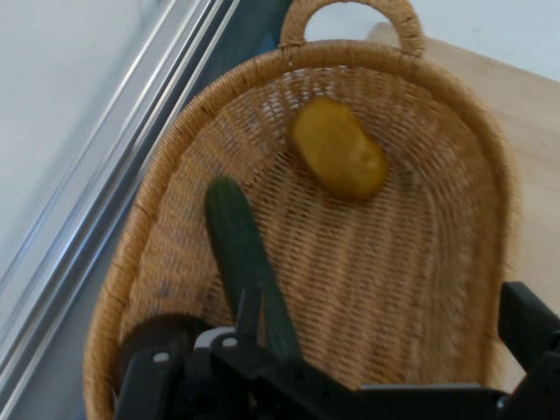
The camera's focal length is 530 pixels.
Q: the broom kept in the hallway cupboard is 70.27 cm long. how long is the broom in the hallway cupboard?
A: the broom is 70.27 cm long.
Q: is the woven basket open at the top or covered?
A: open at the top
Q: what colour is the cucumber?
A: the cucumber is dark green.
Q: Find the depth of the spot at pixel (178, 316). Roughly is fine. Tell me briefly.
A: It's 0.39 metres away.
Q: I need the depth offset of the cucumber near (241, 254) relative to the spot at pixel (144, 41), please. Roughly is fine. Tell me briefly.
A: Approximately -0.19 metres.
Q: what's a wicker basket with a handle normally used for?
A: it's normally used for holding and carrying things like fruit and veg.
